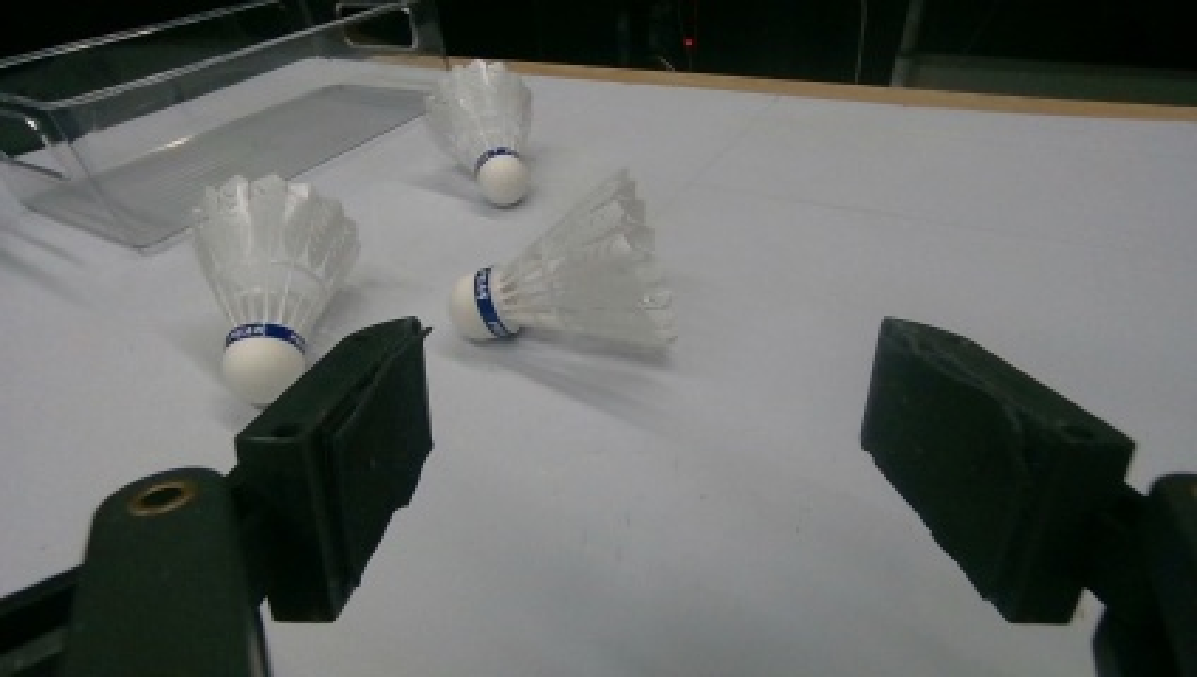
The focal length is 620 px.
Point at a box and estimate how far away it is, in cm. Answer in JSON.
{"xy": [255, 86], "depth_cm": 33.4}
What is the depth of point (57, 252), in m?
0.32
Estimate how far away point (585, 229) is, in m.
0.20
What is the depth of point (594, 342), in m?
0.23
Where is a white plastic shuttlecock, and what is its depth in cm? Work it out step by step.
Position in the image: (275, 232)
Opposite edges: (197, 256), (320, 313)
Size in the image = √((320 − 197)² + (313 − 256)²) = 136 px
Physical size ≈ 5.1 cm
Depth = focal length × physical size ÷ size in the image = 620 × 5.1 ÷ 136 = 23.2 cm
